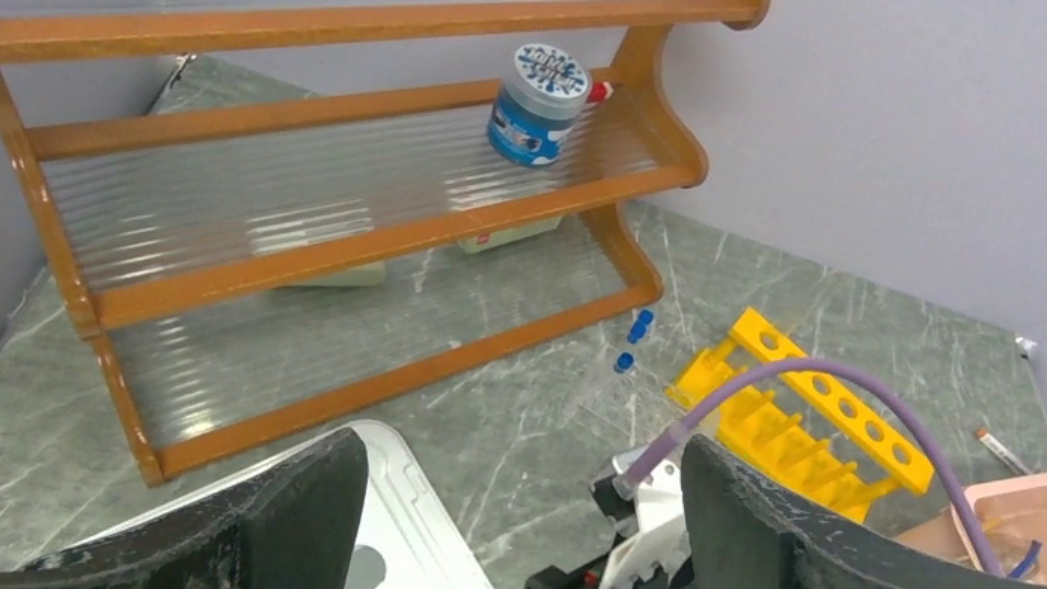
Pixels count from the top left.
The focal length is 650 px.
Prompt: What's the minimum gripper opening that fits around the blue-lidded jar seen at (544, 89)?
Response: 0.059 m.

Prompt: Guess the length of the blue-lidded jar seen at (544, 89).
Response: 0.089 m.

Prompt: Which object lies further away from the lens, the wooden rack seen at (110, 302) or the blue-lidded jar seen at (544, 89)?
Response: The blue-lidded jar.

